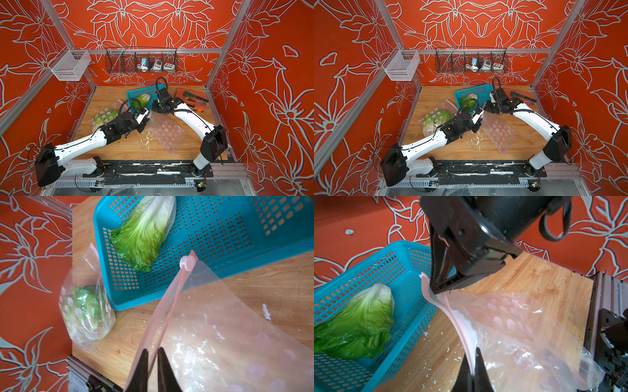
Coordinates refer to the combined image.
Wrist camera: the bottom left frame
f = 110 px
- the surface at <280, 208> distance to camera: 15cm
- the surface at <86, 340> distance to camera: 38cm
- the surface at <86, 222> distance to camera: 51cm
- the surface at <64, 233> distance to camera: 59cm
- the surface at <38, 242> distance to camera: 50cm
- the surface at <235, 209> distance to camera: 22cm
